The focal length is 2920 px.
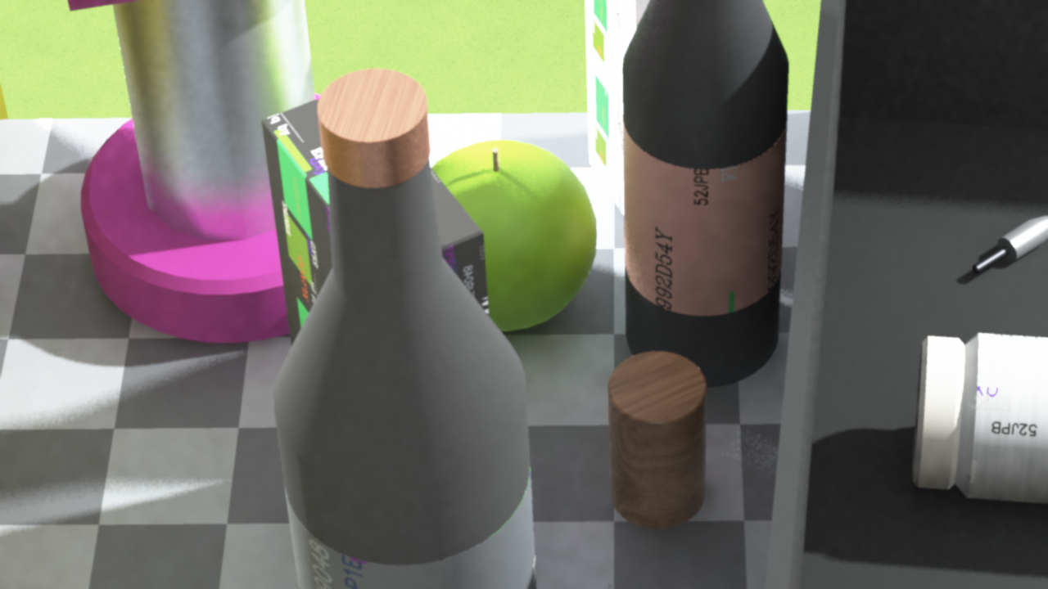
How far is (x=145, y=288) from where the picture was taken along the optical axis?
1137mm

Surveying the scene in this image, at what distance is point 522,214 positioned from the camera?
3.622 feet

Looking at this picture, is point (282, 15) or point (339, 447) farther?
point (282, 15)

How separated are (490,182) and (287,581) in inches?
6.71

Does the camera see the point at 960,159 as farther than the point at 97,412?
Yes

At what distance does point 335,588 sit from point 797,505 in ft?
0.471

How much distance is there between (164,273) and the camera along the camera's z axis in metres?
1.131

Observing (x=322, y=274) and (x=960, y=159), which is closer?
(x=322, y=274)

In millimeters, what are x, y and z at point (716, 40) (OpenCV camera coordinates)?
(67, -88, 1015)

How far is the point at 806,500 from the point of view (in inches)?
41.12

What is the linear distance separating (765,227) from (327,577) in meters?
0.261

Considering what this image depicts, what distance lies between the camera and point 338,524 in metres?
0.871

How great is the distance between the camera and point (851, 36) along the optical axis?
119.6 cm

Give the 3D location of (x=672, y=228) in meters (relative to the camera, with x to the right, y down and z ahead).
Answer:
(0.054, -0.024, 1.069)

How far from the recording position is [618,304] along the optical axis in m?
1.159

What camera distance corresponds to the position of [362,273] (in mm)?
821

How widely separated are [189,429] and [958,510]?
0.293m
